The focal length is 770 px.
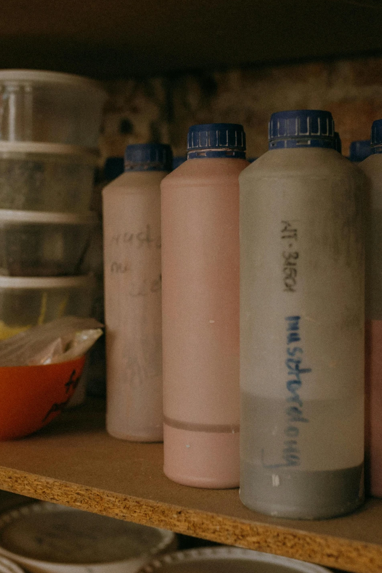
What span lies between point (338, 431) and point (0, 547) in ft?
2.47

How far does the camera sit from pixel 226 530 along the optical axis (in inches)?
27.2

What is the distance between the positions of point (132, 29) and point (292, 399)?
0.59 metres

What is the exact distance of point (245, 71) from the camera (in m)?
1.26

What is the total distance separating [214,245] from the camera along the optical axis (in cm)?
76

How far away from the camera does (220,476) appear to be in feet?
2.55

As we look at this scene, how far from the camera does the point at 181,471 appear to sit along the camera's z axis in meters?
0.79

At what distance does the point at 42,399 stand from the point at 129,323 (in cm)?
15

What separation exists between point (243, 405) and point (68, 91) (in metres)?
0.64

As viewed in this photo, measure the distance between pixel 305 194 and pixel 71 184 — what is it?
1.84ft

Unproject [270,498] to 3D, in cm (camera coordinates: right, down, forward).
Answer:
(7, 19, 69)

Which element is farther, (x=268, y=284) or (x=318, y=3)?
(x=318, y=3)

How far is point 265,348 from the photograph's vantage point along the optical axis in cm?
69

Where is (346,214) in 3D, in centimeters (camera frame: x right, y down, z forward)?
(14, -6, 68)

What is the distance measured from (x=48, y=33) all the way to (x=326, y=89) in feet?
1.40

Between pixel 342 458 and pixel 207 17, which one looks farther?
pixel 207 17

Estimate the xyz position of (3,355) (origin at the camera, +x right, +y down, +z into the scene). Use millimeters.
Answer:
(-261, 96, 1072)

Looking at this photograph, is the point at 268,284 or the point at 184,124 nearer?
the point at 268,284

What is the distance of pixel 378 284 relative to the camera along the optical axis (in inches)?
28.9

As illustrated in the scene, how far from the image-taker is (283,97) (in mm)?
1229

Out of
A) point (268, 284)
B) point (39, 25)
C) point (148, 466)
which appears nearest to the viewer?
point (268, 284)

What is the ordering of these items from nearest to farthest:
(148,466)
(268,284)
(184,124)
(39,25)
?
1. (268,284)
2. (148,466)
3. (39,25)
4. (184,124)

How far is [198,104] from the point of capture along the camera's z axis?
1311mm
